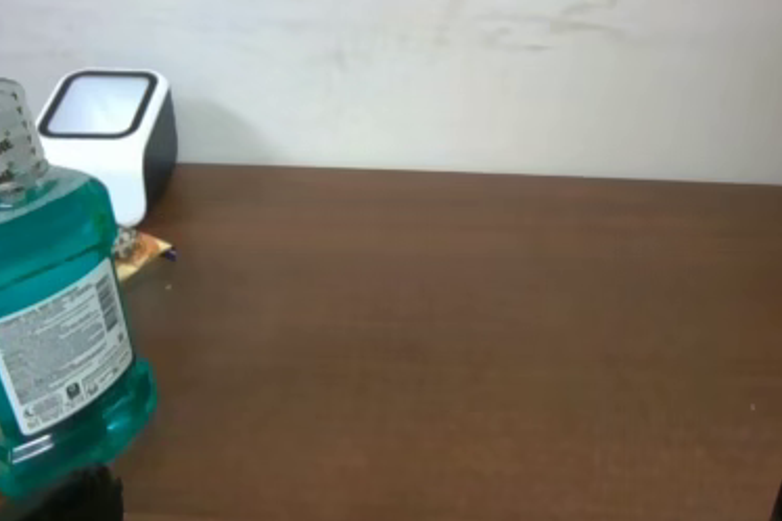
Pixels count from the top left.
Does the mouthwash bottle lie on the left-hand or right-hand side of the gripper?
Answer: left
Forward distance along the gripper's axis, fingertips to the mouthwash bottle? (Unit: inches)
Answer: 5.9 inches
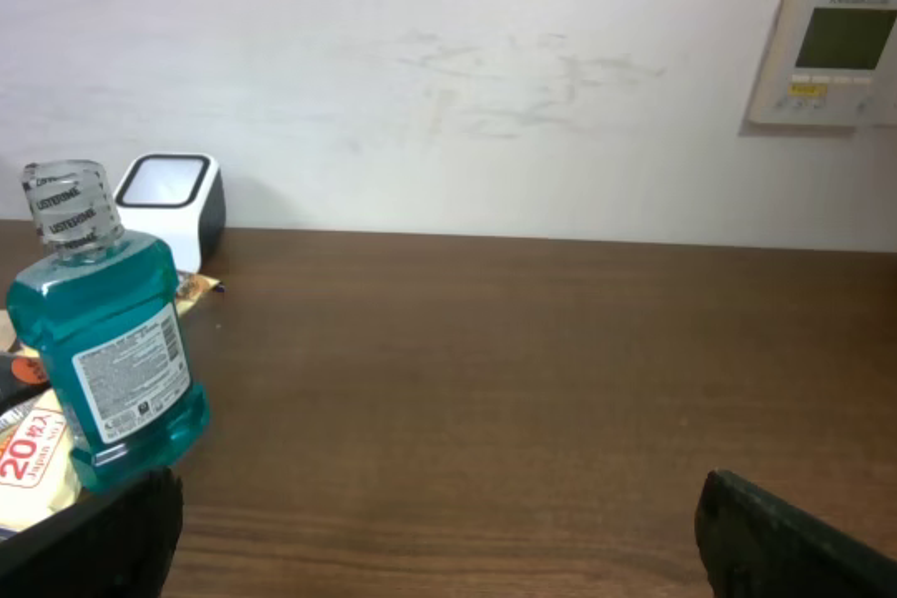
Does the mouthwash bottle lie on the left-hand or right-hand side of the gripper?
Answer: left
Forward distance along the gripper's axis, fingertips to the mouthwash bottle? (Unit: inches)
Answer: 5.9 inches
